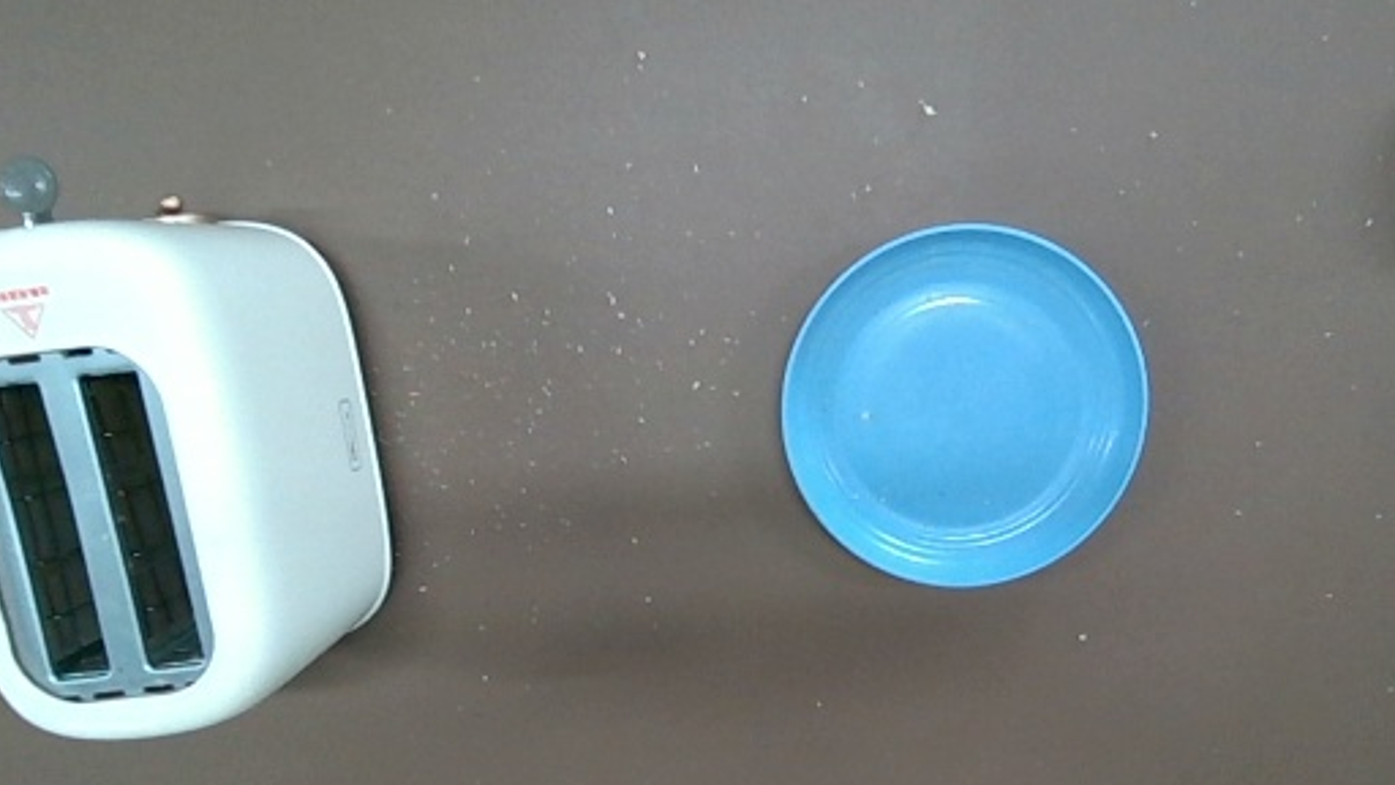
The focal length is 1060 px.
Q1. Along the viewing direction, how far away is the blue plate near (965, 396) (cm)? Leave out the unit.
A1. 58.5

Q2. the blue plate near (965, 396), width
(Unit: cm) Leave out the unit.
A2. 19.6

